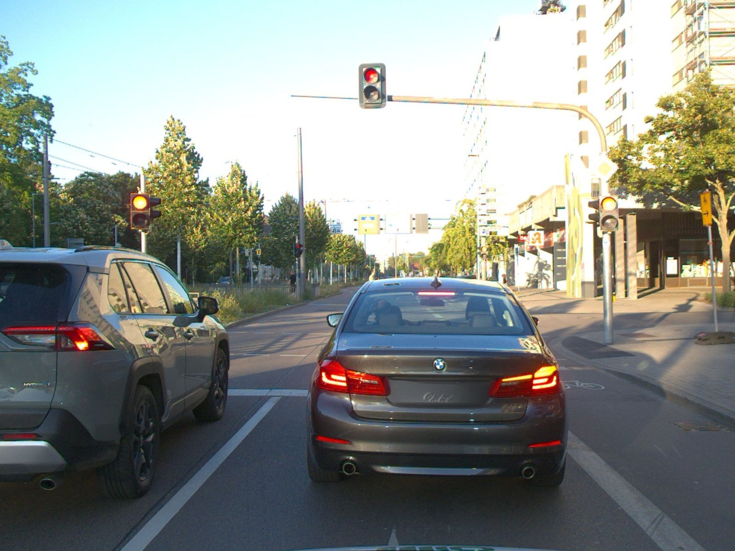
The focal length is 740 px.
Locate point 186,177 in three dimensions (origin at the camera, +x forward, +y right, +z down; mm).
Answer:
(25808, -6215, -3223)

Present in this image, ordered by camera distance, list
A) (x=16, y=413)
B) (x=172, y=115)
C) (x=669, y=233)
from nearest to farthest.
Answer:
(x=16, y=413) → (x=172, y=115) → (x=669, y=233)

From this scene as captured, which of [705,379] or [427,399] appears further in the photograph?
[705,379]

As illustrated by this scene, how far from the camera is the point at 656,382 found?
9.91 metres

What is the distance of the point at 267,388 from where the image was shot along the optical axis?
1006 centimetres

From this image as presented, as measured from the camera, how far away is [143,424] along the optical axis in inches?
201

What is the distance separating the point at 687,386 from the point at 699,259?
158 feet

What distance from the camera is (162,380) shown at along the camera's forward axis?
5.54 m

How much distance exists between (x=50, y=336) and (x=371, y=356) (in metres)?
1.86

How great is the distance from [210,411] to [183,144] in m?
20.3

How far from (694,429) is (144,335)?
18.2ft

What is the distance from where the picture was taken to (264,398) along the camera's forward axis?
30.1 feet

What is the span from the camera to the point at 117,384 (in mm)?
4657

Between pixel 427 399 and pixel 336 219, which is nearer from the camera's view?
pixel 427 399

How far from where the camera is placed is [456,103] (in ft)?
54.4

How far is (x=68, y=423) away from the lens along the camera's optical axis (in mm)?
4316

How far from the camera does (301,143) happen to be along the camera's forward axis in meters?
45.1

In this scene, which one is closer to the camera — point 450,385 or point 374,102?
point 450,385

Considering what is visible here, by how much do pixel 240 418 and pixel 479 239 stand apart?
38631mm

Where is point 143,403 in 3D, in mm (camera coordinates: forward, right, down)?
(5080, -1512, 827)

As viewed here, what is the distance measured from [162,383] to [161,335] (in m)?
0.35

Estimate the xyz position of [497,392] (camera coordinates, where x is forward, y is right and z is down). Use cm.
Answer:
(456, 80, 69)

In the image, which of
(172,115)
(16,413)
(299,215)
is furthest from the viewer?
(299,215)
